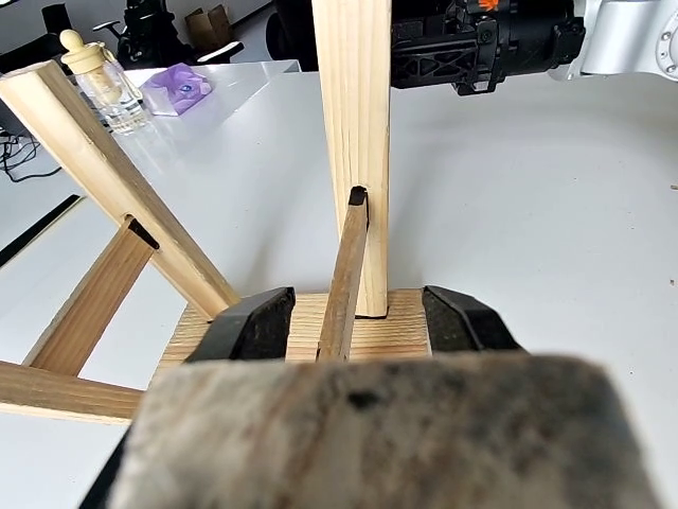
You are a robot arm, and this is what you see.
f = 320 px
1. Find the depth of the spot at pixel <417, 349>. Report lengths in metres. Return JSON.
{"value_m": 0.224}
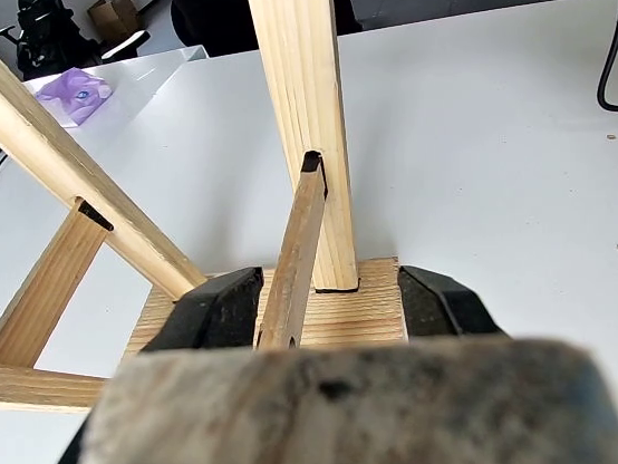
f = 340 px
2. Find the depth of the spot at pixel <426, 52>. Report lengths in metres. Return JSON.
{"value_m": 0.475}
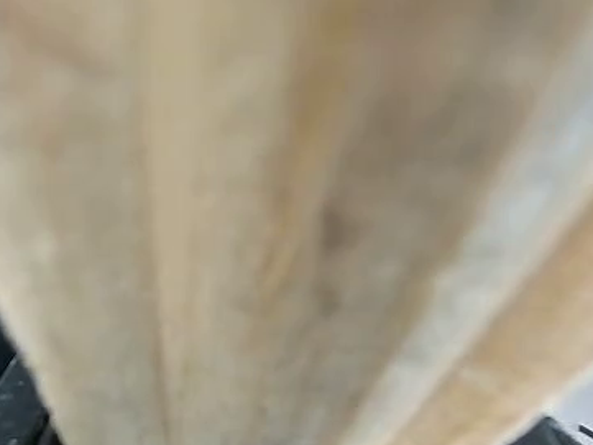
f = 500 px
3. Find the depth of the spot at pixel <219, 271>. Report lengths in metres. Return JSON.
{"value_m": 0.041}
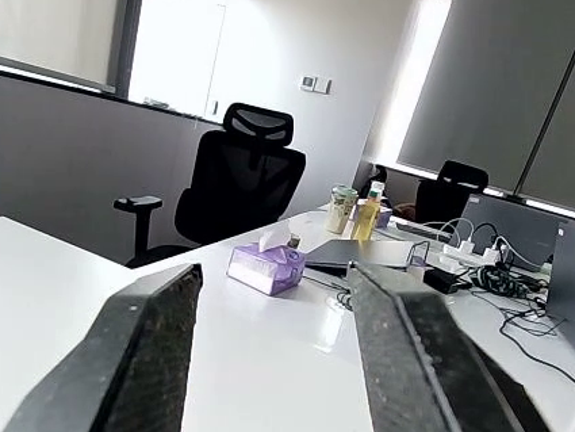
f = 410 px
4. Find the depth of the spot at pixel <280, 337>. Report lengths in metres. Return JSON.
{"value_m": 0.555}
